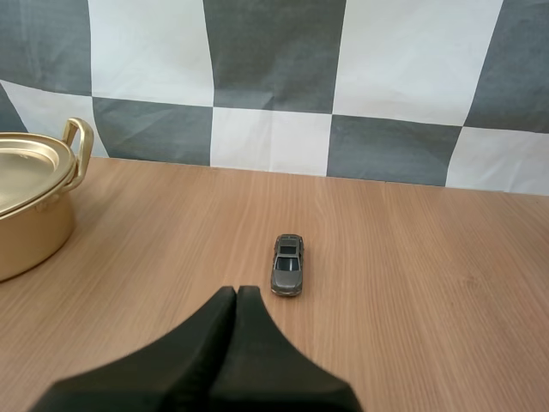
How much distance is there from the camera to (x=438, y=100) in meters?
0.39

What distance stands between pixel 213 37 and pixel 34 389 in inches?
14.61

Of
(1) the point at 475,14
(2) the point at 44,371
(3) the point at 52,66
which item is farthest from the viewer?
(3) the point at 52,66

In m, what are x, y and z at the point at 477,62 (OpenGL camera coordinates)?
(0.218, 0.160, -0.358)

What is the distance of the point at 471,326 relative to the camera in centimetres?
25.8

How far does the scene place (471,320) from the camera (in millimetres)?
262

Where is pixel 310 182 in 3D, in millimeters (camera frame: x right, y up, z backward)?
(43, 35, -428)

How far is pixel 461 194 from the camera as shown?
0.42 meters

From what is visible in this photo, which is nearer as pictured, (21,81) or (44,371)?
(44,371)

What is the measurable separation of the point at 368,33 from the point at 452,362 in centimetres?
33.1

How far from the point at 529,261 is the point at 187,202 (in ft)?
1.18

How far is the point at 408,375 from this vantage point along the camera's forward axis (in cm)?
22.3

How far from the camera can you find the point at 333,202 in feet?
1.28

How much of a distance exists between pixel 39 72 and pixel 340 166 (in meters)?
0.41

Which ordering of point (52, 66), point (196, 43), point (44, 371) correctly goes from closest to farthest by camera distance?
point (44, 371) → point (196, 43) → point (52, 66)

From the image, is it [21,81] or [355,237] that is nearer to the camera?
[355,237]

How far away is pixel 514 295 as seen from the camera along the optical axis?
28.5 cm

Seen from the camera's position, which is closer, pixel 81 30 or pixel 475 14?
pixel 475 14

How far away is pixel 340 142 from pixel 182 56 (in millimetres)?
225

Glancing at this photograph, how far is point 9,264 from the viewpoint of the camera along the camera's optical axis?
26.4cm

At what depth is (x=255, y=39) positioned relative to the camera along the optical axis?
0.38 m

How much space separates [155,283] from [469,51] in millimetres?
395

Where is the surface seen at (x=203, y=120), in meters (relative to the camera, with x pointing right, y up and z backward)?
(-0.096, 0.117, -0.439)
